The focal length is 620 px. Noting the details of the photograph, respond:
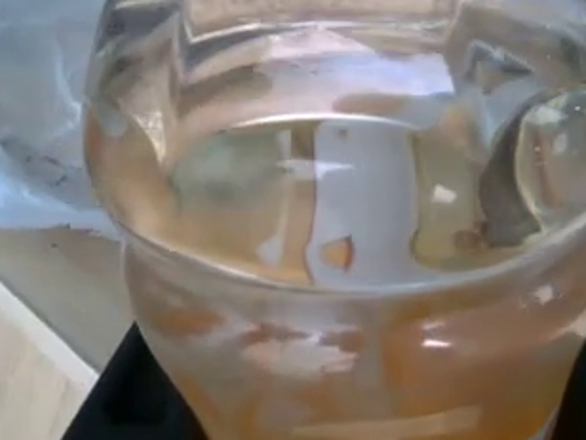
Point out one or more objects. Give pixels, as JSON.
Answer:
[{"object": "bottle", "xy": [360, 260]}]

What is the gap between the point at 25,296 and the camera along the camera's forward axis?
0.365 m

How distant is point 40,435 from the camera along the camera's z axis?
1.081ft

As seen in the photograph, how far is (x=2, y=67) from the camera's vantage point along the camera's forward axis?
55.0 centimetres

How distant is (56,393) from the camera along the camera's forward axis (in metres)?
0.316
